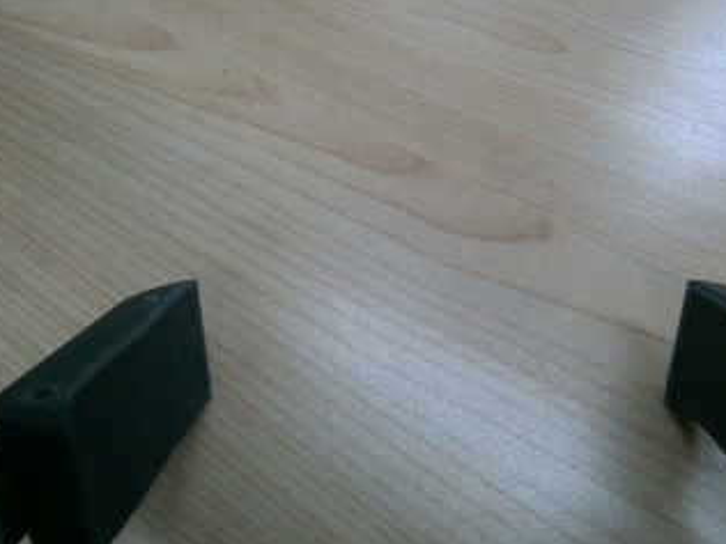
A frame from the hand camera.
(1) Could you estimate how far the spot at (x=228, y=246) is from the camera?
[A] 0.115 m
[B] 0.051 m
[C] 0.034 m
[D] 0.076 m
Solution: [A] 0.115 m
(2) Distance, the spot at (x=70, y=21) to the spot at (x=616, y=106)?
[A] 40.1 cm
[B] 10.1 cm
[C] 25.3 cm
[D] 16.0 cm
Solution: [D] 16.0 cm
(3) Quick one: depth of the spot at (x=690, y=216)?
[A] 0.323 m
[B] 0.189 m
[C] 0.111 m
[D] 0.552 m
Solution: [C] 0.111 m
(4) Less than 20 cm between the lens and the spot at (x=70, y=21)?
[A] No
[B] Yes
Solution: [B] Yes
